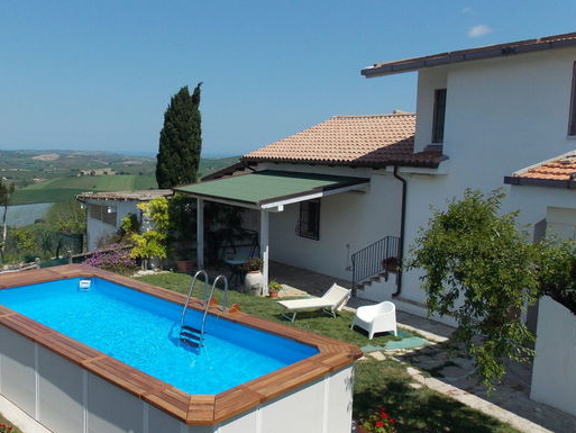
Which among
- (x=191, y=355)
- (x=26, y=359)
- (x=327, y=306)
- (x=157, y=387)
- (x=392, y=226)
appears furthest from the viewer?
(x=392, y=226)

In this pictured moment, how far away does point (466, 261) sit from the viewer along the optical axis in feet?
20.5

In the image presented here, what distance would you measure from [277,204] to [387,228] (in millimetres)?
3592

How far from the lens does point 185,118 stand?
27.6 m

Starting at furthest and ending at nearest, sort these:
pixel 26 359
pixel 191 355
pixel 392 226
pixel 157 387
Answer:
1. pixel 392 226
2. pixel 191 355
3. pixel 26 359
4. pixel 157 387

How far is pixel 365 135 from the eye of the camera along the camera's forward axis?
19250 millimetres

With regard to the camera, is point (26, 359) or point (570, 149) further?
point (570, 149)

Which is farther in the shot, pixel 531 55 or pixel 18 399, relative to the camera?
pixel 531 55

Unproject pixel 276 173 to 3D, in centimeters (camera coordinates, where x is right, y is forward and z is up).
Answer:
(-47, 2007, 169)

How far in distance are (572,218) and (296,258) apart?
12.1 metres

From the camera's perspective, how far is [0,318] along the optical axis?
8769 millimetres

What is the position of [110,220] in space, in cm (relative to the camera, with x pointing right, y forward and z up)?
(-819, 2263, -21)

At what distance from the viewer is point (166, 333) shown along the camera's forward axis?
37.3ft

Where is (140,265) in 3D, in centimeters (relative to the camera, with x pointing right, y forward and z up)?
(-557, 1866, -187)

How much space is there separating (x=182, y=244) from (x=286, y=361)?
10983mm

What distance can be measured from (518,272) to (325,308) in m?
8.00

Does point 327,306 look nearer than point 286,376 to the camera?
No

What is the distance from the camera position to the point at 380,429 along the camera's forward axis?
757 centimetres

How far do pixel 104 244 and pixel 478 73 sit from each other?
52.0 feet

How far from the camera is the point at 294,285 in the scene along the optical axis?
1723cm

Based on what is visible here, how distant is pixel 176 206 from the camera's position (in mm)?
18863

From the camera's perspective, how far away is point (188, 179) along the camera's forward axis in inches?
1102

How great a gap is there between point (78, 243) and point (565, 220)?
21476 millimetres
